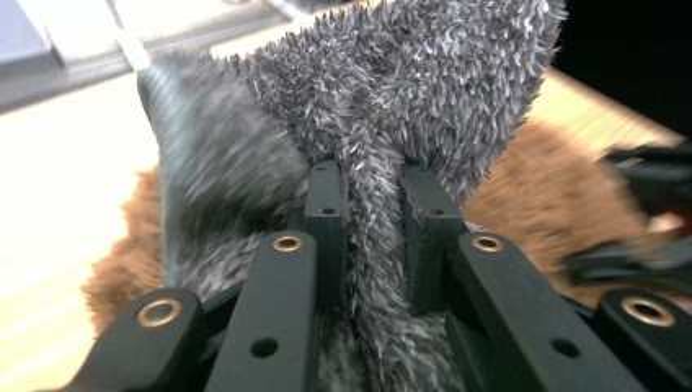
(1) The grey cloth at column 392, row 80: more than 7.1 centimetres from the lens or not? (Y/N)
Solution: Y.
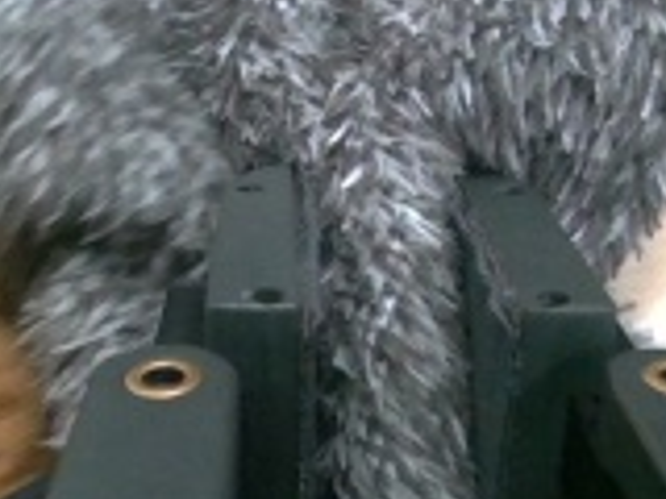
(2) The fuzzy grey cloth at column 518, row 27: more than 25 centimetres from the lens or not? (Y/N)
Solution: N.
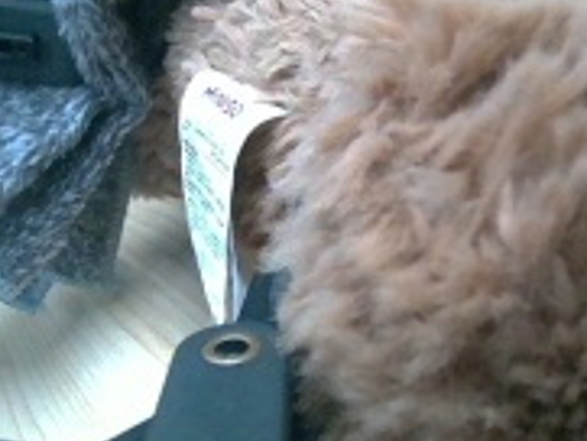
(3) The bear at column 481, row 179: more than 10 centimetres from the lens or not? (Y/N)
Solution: N.
